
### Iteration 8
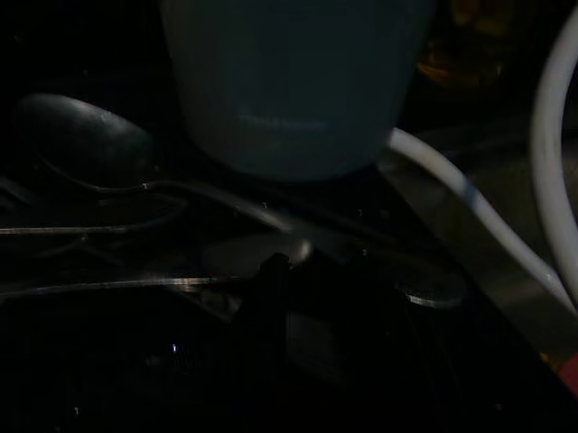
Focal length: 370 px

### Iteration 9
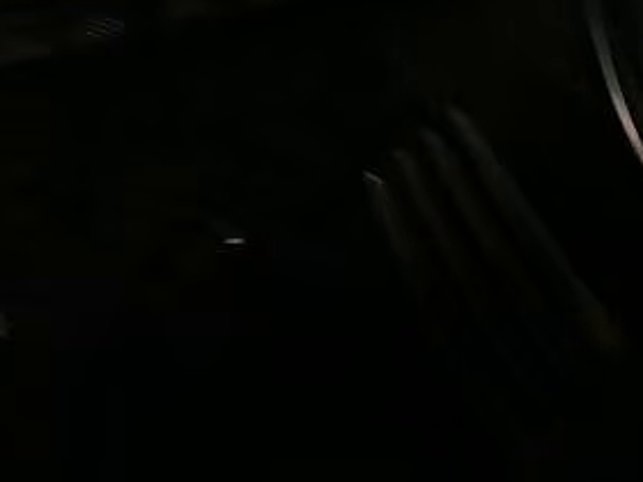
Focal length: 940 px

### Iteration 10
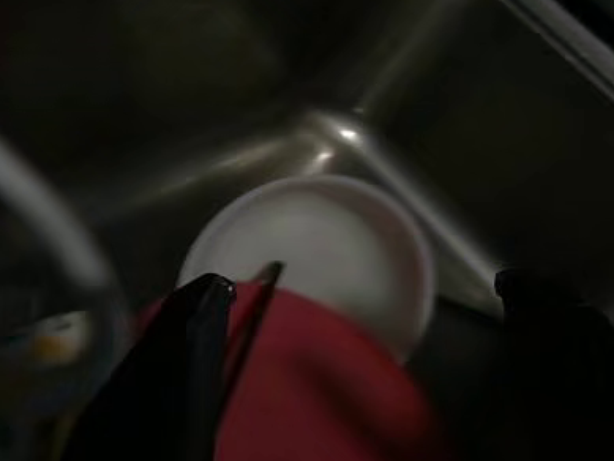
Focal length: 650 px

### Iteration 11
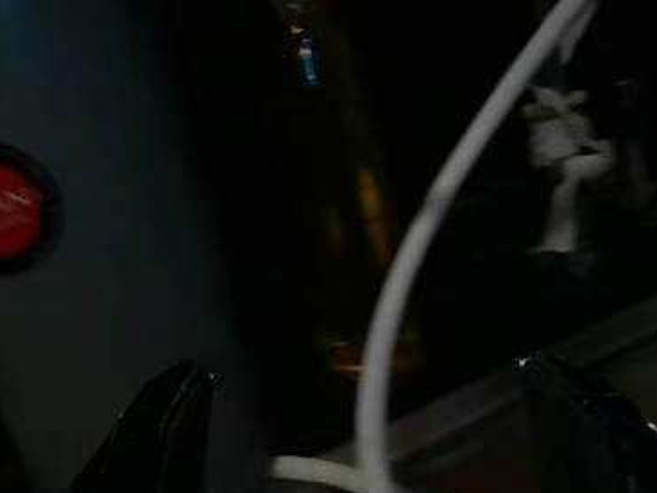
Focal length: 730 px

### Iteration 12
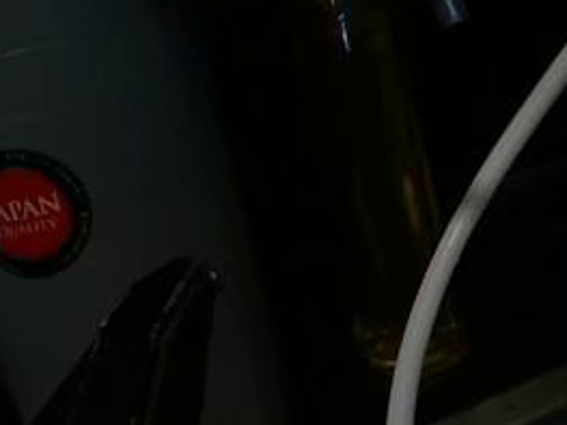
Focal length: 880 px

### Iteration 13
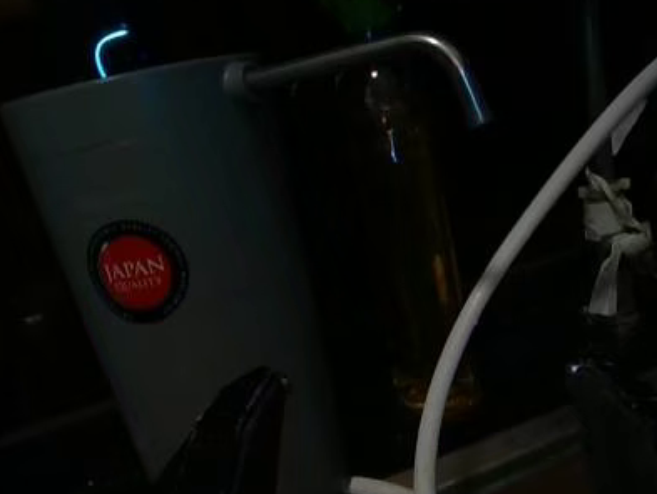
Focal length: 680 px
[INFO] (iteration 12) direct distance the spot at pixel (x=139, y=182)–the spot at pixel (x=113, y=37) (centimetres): 5
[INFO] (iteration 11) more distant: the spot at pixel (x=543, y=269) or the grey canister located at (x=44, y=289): spot at pixel (x=543, y=269)
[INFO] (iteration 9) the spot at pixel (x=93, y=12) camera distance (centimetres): 12
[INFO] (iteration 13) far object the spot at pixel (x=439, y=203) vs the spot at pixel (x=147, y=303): spot at pixel (x=439, y=203)
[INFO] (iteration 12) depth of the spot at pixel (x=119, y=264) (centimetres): 32
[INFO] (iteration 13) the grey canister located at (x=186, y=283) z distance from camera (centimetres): 30
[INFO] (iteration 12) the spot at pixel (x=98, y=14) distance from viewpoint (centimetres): 29
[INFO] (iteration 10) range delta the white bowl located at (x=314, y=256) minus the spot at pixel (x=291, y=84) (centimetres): -7
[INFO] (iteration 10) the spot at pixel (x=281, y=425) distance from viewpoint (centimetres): 33
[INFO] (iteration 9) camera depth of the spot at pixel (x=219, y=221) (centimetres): 10
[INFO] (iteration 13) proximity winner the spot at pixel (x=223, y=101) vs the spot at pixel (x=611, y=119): spot at pixel (x=223, y=101)
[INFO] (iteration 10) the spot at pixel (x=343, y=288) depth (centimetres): 42
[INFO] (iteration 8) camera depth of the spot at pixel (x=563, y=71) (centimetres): 14
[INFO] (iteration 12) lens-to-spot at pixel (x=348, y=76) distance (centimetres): 40
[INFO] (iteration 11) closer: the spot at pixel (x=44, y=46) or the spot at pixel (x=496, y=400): spot at pixel (x=44, y=46)
